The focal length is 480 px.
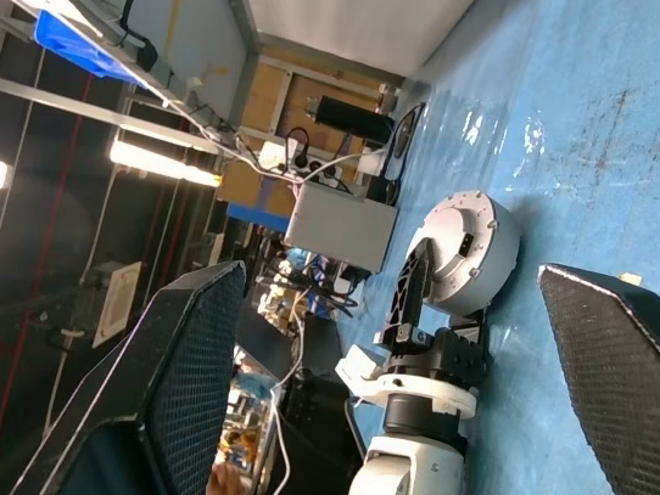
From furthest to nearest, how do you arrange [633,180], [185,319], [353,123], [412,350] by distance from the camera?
[353,123] > [412,350] > [633,180] > [185,319]

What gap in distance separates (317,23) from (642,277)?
968 mm

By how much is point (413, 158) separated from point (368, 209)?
0.123 m

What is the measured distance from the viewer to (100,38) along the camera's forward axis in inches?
18.36

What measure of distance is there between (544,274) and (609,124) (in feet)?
0.709

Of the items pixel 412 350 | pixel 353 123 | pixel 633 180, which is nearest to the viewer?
pixel 633 180

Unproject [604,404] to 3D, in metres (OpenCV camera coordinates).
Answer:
(0.045, 0.026, 0.078)

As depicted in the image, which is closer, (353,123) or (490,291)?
(490,291)

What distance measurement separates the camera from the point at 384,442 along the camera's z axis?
29.7cm

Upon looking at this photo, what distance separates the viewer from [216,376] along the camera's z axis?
0.084 meters

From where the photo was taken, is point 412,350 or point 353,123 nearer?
point 412,350

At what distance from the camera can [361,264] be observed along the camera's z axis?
31.08 inches

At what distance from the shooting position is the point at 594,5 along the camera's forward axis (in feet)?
1.088

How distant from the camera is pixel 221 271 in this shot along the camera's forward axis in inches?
3.62

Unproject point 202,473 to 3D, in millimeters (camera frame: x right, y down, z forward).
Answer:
(-20, 36, 77)

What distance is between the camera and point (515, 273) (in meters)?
0.329

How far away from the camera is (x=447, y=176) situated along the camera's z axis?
57.9 cm

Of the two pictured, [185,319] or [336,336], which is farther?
[336,336]

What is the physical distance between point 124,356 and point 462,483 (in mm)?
280

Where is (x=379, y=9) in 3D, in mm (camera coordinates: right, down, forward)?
(94, -450, 888)

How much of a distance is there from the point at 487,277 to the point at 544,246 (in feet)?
0.141

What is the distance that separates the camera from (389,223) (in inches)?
31.19

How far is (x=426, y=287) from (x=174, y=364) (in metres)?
0.297
